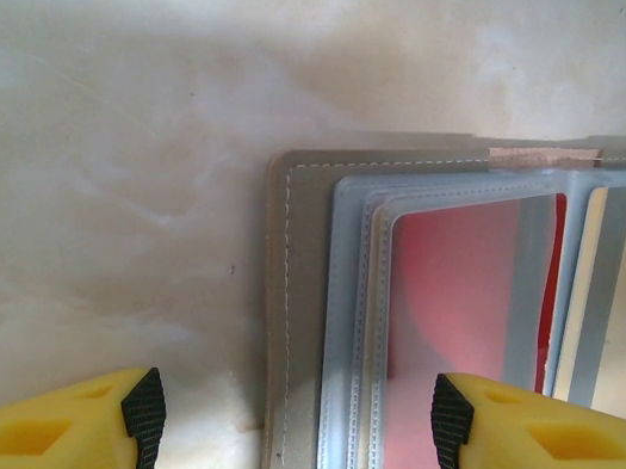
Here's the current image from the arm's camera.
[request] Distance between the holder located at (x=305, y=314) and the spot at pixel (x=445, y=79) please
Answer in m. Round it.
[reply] Best guess: 0.06 meters.
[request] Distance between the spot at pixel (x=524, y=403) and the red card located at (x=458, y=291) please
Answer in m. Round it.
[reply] Best guess: 0.04 meters.
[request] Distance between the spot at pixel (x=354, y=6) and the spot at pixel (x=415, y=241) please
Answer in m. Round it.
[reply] Best guess: 0.05 meters.
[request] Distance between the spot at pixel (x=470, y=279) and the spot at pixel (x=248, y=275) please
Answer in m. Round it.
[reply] Best guess: 0.05 meters.
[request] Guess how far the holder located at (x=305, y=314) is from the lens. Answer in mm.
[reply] Maybe 102 millimeters.
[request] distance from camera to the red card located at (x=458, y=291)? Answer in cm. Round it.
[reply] Somewhere near 11 centimeters.
